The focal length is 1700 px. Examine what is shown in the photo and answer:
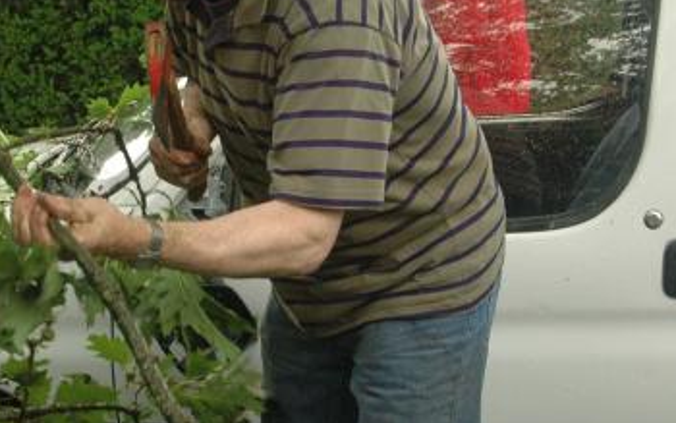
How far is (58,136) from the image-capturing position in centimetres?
322

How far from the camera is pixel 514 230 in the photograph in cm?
394

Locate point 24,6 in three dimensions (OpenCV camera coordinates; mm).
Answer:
(-1809, -1183, 9710)

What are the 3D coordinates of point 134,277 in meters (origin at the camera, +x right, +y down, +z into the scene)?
(-0.38, 0.12, 3.17)

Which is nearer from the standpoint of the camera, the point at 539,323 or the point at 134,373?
the point at 134,373

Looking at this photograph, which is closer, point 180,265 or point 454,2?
point 180,265

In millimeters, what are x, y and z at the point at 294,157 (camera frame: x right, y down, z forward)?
(-63, -77, 2437)

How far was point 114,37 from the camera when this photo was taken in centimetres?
979

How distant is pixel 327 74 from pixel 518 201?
63.5 inches

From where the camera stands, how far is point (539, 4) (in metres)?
4.10

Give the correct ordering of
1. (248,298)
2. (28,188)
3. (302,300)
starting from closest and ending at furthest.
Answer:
(28,188) < (302,300) < (248,298)

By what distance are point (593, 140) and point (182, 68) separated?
136cm

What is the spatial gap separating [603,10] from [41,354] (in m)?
1.55

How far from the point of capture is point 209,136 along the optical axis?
3.00m

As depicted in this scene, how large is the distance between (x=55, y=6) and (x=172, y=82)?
23.4 feet

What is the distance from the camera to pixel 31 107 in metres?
9.86

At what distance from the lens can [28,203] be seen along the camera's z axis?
7.62 ft

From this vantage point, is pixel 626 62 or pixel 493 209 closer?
pixel 493 209

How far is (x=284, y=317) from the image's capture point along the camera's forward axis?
312cm

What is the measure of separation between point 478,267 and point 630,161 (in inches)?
45.1

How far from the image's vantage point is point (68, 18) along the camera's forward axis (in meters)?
9.73

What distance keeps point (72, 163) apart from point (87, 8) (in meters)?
6.49

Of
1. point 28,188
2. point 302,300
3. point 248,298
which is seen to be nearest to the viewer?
point 28,188
